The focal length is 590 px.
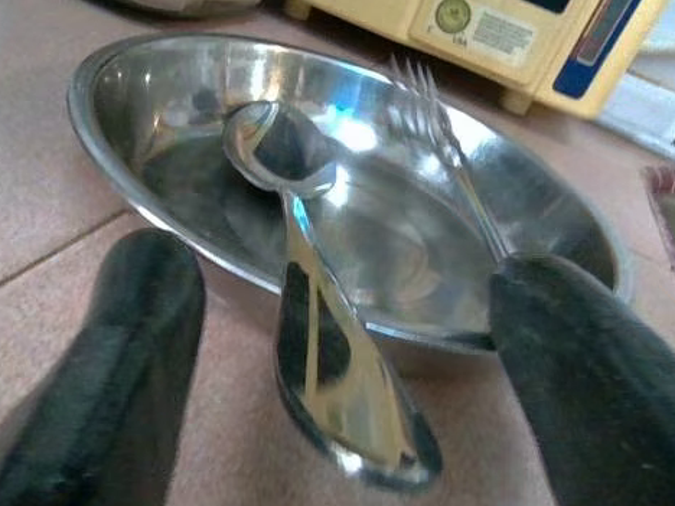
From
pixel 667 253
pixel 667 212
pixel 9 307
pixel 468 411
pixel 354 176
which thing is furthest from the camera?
pixel 667 212

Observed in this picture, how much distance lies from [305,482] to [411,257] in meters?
0.104

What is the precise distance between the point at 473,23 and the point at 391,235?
19.0cm

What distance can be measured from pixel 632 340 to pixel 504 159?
0.170 m

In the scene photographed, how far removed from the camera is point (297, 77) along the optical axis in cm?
22.6

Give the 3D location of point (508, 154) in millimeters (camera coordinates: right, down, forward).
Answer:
(67, -39, 233)

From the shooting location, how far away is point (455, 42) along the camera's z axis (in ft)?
1.132

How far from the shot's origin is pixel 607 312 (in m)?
0.080

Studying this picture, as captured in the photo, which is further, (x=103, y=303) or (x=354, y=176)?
(x=354, y=176)

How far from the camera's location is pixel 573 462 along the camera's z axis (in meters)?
0.077

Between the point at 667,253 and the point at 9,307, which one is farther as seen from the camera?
the point at 667,253

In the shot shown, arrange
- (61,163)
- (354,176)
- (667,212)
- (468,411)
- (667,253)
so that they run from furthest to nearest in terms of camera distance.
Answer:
(667,212) > (667,253) > (354,176) > (61,163) > (468,411)

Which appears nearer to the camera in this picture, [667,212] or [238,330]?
[238,330]

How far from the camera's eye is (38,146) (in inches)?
6.97

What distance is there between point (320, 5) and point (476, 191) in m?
0.190

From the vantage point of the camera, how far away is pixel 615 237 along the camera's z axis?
0.655 feet

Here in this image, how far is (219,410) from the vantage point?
0.396 feet

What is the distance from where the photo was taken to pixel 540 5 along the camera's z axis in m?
0.325

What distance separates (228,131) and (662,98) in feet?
1.391

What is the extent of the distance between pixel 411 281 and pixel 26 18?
0.205 m

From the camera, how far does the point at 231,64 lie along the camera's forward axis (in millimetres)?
210

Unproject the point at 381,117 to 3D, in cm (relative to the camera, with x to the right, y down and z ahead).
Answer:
(1.8, -5.6, 24.0)

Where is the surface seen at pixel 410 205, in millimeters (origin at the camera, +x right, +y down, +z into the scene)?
(28, -18, 226)
